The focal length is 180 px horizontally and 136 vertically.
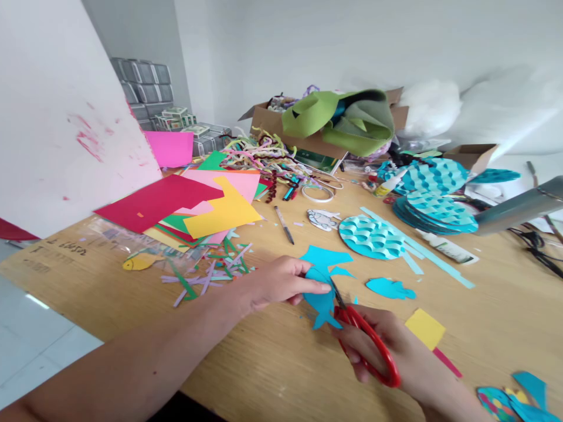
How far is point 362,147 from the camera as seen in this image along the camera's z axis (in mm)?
393

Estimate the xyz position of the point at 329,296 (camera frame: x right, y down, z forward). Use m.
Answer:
(0.057, 0.138, 0.233)

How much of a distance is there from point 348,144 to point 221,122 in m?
1.23

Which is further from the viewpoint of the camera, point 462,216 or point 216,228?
point 462,216

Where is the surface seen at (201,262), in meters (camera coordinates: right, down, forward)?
(-0.139, 0.117, 0.301)

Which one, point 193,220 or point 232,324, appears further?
point 193,220

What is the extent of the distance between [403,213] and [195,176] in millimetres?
557

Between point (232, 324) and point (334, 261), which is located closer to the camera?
point (232, 324)

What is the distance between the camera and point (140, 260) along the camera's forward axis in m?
0.28

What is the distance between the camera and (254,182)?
0.48 meters

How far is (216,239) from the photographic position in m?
0.33

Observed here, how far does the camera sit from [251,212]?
39.9cm

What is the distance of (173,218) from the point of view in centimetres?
34.6

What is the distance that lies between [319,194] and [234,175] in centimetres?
24.7

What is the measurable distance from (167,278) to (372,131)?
542 millimetres

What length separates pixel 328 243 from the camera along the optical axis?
0.39m

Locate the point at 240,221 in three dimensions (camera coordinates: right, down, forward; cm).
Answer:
(-8.7, 2.9, 37.8)

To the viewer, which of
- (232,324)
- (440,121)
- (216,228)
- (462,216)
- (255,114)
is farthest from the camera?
(440,121)

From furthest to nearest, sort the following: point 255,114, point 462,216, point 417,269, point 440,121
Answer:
point 440,121, point 255,114, point 462,216, point 417,269

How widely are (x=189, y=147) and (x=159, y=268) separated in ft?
1.49

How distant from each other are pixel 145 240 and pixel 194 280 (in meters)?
0.13

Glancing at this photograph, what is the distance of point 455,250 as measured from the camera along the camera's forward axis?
0.43 metres

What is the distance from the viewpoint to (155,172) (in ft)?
1.34
